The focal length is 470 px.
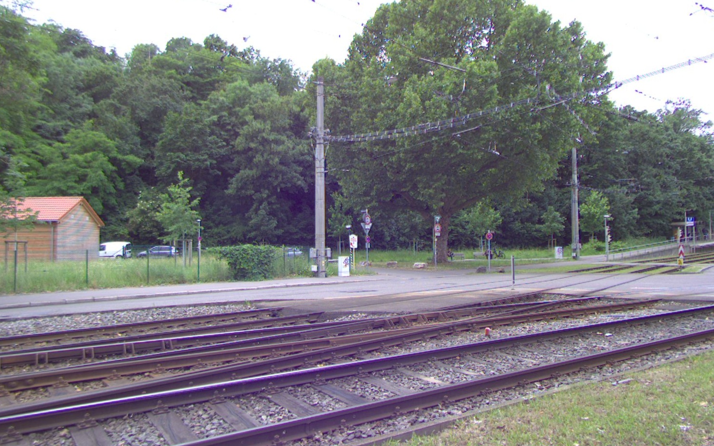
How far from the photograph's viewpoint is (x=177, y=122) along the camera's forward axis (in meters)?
50.0

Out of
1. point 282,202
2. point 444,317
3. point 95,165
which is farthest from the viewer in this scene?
point 282,202

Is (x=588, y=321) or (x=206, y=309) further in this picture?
(x=206, y=309)

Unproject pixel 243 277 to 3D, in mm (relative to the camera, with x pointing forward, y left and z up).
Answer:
(23119, 5622, -2578)

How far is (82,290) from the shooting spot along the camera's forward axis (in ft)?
55.7

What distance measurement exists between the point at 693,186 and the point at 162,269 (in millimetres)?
75723

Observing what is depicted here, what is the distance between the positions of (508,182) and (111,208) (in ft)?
137

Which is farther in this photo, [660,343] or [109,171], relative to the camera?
[109,171]

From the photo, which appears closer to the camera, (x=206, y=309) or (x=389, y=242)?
(x=206, y=309)

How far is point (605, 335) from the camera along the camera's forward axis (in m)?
8.80

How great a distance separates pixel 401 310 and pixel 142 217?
4502 cm

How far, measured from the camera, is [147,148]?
57388 millimetres

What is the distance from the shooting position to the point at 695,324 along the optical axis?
10238 mm

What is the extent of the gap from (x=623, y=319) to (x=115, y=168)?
5327 cm

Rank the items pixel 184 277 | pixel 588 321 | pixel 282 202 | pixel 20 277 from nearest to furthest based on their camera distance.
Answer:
pixel 588 321 → pixel 20 277 → pixel 184 277 → pixel 282 202

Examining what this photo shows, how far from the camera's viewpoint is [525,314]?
1120 centimetres

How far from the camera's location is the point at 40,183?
46.3 meters

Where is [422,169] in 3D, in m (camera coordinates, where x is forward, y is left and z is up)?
(34.11, -4.59, 3.59)

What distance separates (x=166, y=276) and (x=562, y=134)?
90.0 feet

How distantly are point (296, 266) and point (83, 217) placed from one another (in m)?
17.9

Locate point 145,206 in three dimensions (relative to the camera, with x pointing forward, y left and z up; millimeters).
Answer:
(49148, 22530, 1676)

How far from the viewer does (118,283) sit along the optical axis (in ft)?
63.5

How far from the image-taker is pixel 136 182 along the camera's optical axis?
53734mm
